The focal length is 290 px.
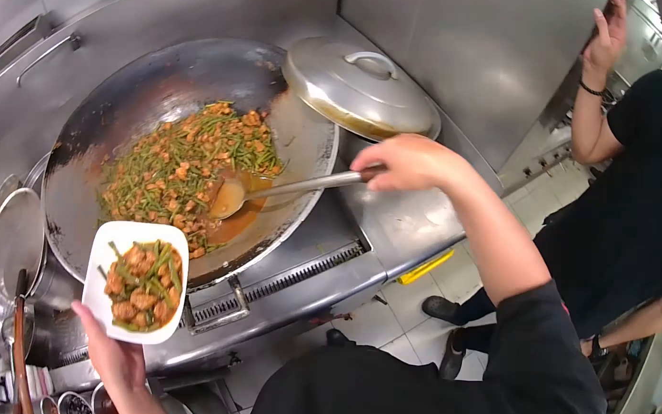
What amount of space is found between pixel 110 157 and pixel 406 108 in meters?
0.780

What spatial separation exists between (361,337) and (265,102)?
47.90 inches

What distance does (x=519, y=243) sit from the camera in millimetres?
290

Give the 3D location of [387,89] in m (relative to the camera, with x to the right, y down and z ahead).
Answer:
(0.131, -0.275, 0.637)

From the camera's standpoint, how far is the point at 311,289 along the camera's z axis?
2.238 ft

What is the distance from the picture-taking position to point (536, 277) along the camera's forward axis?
0.290m

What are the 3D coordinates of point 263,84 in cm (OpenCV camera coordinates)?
(-18.1, -33.3, 72.8)

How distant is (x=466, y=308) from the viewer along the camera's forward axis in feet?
4.641

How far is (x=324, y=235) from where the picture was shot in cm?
80.7

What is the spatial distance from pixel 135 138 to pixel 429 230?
0.871m

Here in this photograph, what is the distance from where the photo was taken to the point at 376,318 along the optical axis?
145.6 cm

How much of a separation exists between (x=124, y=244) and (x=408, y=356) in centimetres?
145.6

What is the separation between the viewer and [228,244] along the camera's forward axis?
1.861 feet

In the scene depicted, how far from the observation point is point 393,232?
0.771m

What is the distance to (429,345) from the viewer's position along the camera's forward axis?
138.3 cm

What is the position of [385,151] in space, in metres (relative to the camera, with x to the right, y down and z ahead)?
(0.069, -0.070, 0.360)

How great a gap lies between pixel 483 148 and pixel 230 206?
65.2cm

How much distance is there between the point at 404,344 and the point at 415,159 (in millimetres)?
1357
